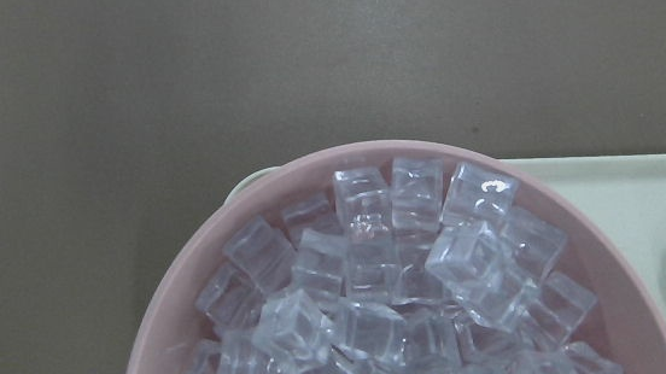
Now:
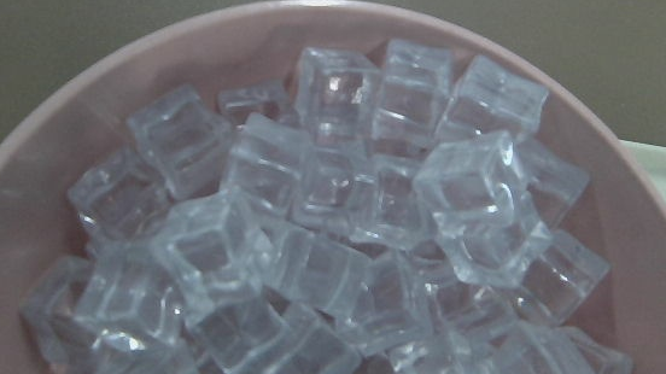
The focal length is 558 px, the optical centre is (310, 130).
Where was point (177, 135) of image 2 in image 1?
[258, 252]
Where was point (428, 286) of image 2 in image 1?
[457, 326]
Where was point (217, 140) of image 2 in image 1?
[285, 251]
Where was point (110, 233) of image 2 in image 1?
[227, 323]
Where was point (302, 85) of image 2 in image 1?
[337, 198]
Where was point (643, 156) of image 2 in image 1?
[663, 162]
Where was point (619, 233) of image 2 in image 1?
[597, 274]
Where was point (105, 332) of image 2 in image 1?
out of view
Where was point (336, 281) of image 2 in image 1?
[384, 338]
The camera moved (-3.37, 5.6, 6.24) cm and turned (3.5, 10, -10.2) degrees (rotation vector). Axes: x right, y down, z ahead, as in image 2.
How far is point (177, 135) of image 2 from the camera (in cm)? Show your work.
Match in image 1: (258, 252)
Lens distortion: small
Corrected for the turn = (258, 252) rotated by (-3.5, -10, 10.2) degrees = (131, 273)
Shift in y = 273 - 135 = 138 px
Pixels from centre = 273 - 130 = 143 px
Depth = (focal length × move down - pixels from centre × move ahead) / shift = (558 × 5.6 - 143 × 6.24) / 138 = (3124.8 - 892.32) / 138 = 2232.48 / 138 = 16.2 cm
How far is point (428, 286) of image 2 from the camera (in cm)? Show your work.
Match in image 1: (457, 326)
Lens distortion: small
Corrected for the turn = (457, 326) rotated by (-3.5, -10, 10.2) degrees = (320, 374)
Shift in x = 320 - 428 = -108 px
Pixels from centre = 320 - 310 = 10 px
Depth = (focal length × move right - pixels from centre × move ahead) / shift = (558 × (-3.37) - 10 × 6.24) / (-108) = (-1880.46 - 62.4) / (-108) = -1942.86 / (-108) = 18.0 cm
